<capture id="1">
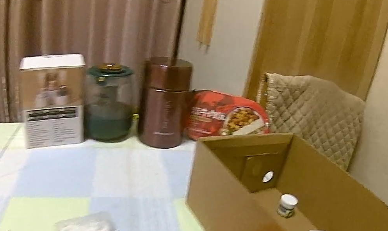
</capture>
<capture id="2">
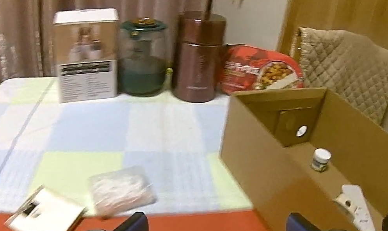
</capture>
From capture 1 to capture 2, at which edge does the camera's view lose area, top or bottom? top
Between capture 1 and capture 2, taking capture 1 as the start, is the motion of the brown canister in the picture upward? yes
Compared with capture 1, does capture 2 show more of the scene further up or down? down
